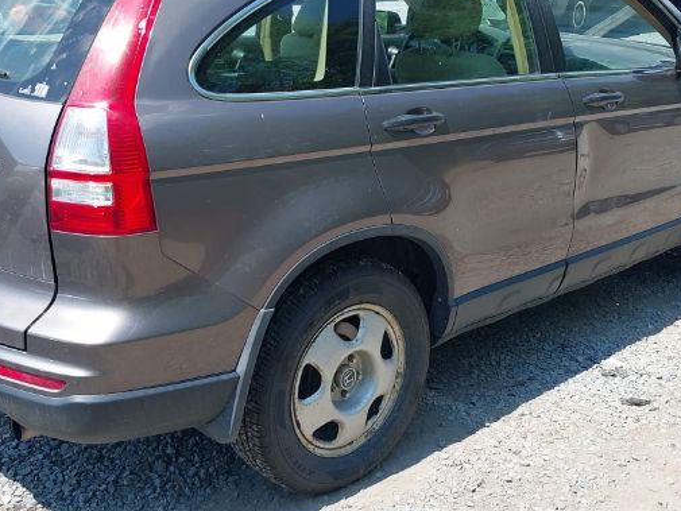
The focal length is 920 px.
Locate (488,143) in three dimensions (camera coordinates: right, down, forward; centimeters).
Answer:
(54, -41, 336)

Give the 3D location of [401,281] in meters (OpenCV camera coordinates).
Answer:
(0.21, 0.09, 3.18)

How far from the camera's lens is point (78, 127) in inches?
95.6

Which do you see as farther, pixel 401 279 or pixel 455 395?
pixel 455 395

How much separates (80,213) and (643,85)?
8.81 feet

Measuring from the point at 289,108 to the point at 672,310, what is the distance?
9.39 feet

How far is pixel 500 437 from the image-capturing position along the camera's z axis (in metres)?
3.58

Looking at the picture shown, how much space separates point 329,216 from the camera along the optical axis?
2820 millimetres

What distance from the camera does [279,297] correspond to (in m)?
2.77

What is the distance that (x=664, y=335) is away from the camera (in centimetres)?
452

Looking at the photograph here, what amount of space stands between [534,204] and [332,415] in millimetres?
1198

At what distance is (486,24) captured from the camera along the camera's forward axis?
354cm

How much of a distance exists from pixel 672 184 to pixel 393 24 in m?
1.87

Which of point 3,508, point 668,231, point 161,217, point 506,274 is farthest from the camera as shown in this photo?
point 668,231

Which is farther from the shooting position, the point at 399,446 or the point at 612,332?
the point at 612,332

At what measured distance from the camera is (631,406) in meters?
3.85

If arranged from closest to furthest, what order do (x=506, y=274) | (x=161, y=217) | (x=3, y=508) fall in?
(x=161, y=217) < (x=3, y=508) < (x=506, y=274)

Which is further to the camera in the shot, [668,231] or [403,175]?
[668,231]

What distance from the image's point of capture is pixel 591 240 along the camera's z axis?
13.1 ft

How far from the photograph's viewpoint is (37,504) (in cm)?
308

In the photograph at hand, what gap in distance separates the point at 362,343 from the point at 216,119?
971 millimetres

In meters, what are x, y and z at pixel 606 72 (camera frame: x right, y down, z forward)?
(1.13, -0.78, 3.93)

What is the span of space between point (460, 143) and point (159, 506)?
162cm
